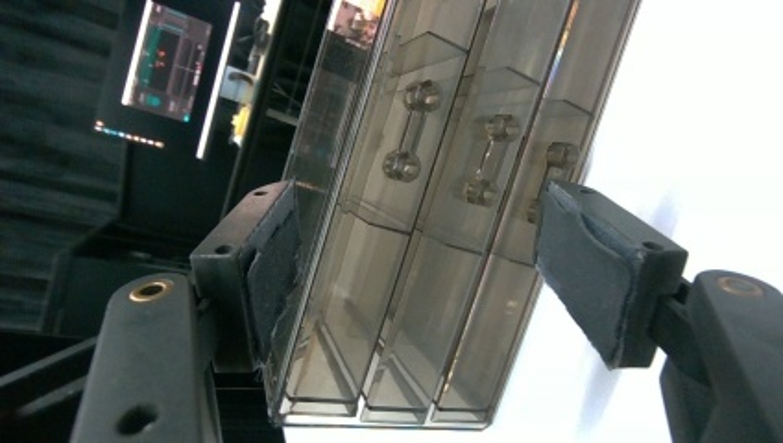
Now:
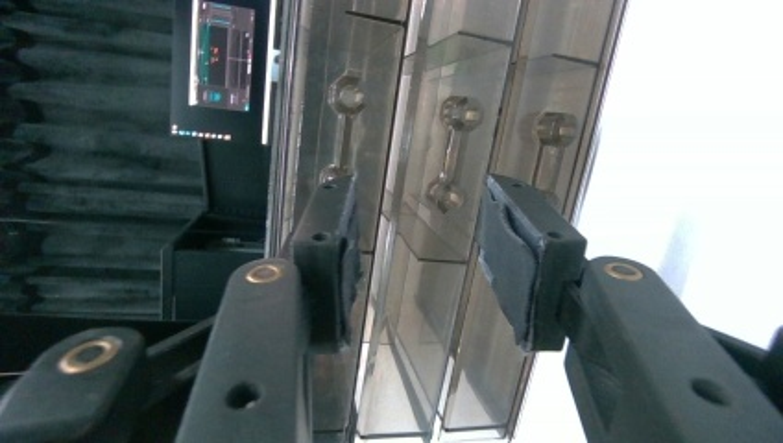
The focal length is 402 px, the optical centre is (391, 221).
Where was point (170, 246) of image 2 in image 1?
[67, 253]
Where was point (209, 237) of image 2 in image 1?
[115, 247]
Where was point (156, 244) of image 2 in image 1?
[45, 249]
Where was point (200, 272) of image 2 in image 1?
[100, 284]
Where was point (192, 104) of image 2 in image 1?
[126, 103]
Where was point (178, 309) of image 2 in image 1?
[64, 324]
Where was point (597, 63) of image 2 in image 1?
[590, 113]
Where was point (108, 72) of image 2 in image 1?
[24, 52]
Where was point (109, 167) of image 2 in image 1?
[3, 154]
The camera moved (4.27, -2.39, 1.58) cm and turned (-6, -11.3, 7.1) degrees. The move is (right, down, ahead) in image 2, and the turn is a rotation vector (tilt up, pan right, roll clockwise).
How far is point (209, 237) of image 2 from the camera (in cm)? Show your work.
In image 1: (115, 247)
Lens distortion: small
With the camera's turn undone = (115, 247) rotated by (6, 11.3, -7.1) degrees = (222, 230)
Parallax in x = 222 − 209 = 13 px
Pixels from centre = 222 − 391 = -169 px
Depth = (focal length × move right − pixels from centre × move ahead) ÷ parallax = (402 × 4.27 − (-169) × 1.58) ÷ 13 = (1716.54 − (-267.02)) ÷ 13 = 1983.56 ÷ 13 = 152.6 cm
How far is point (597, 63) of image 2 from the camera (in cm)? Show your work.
In image 1: (590, 113)
Lens distortion: small
With the camera's turn undone = (590, 113) rotated by (6, 11.3, -7.1) degrees = (691, 15)
Parallax in x = 691 − 597 = 94 px
Pixels from centre = 691 − 391 = 300 px
Depth = (focal length × move right − pixels from centre × move ahead) ÷ parallax = (402 × 4.27 − 300 × 1.58) ÷ 94 = (1716.54 − 474) ÷ 94 = 1242.54 ÷ 94 = 13.2 cm
